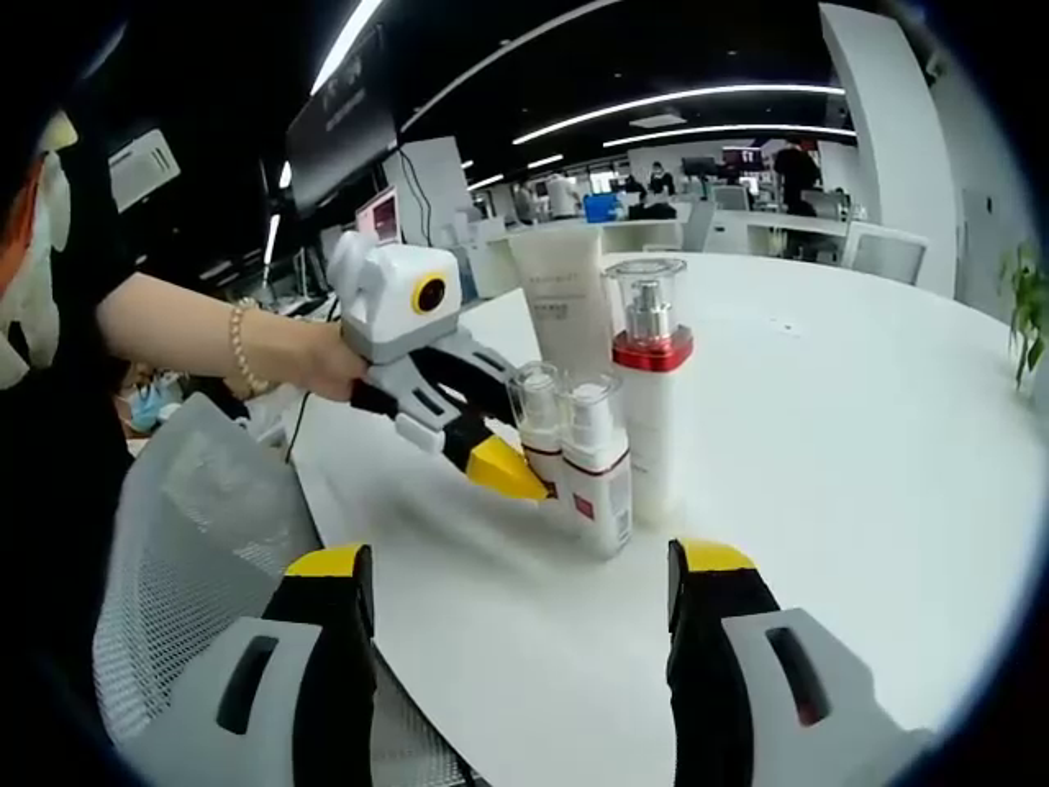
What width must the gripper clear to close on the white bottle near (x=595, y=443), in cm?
About 3.3 centimetres.
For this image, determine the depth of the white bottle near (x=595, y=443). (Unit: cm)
15.8 centimetres from the camera.
